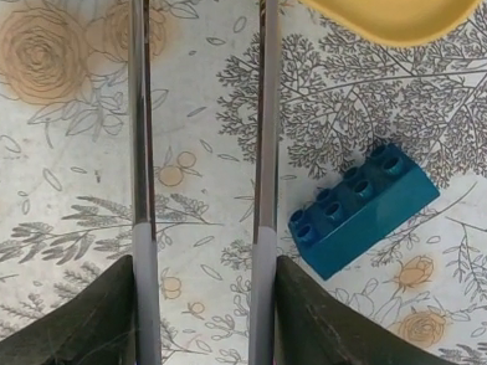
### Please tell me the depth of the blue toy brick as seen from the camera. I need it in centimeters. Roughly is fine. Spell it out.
twenty-three centimetres

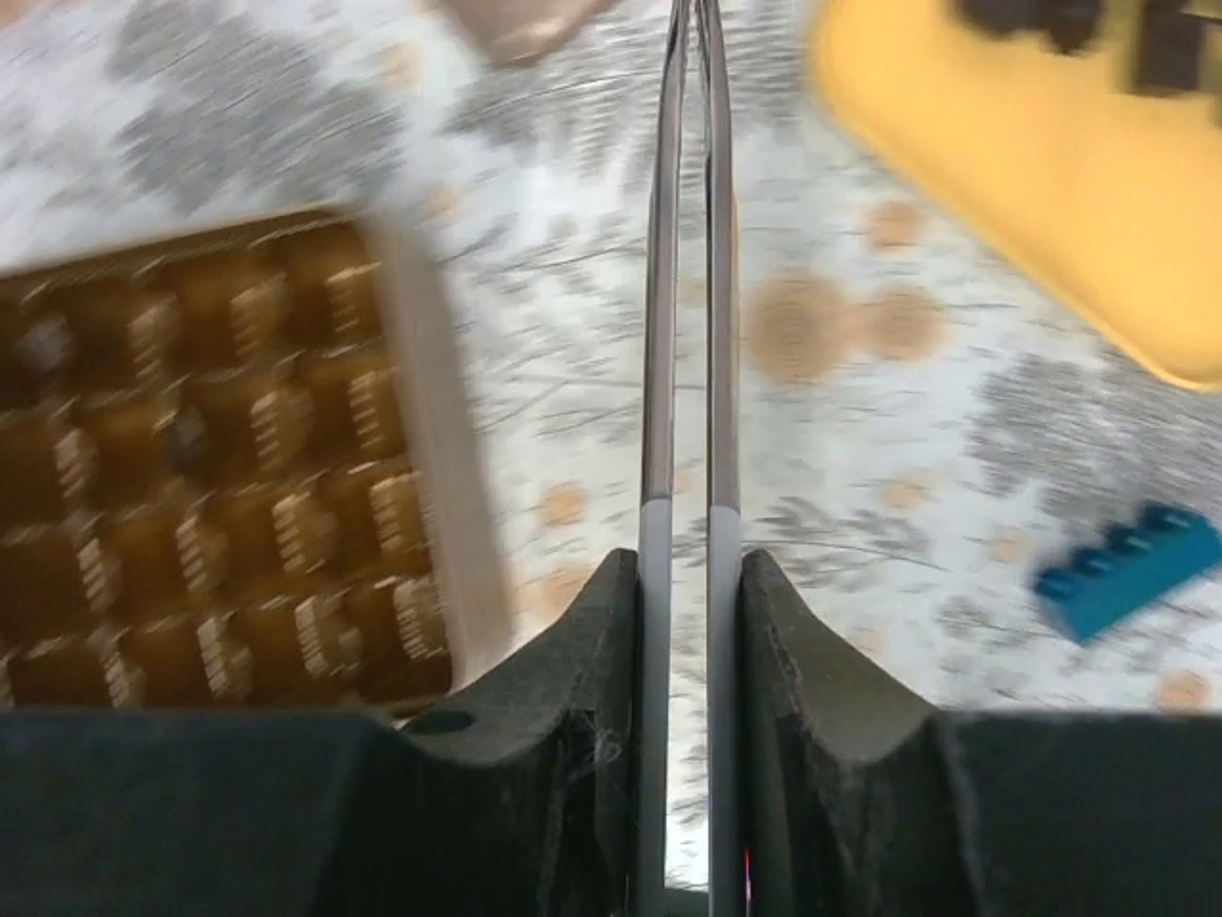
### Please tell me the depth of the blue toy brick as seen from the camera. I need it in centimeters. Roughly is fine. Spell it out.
thirty centimetres

